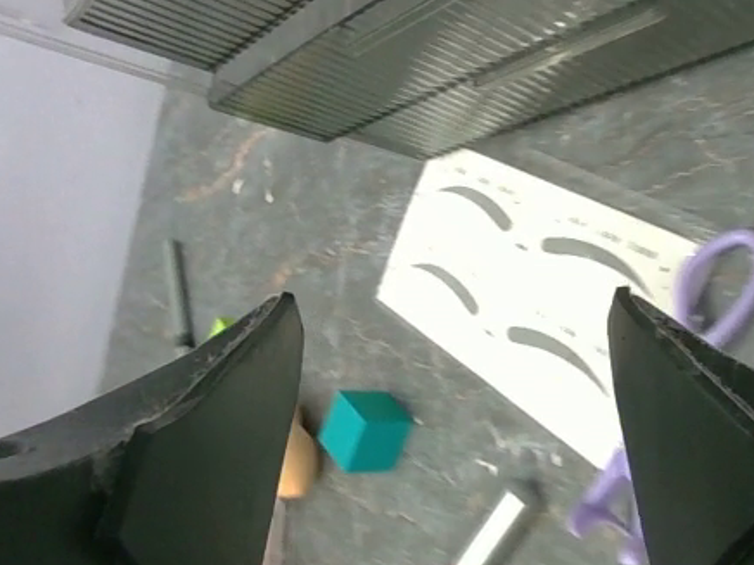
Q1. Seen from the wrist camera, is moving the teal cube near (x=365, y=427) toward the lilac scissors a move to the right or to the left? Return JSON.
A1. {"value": "right"}

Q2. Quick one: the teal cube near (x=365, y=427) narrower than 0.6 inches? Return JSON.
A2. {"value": false}

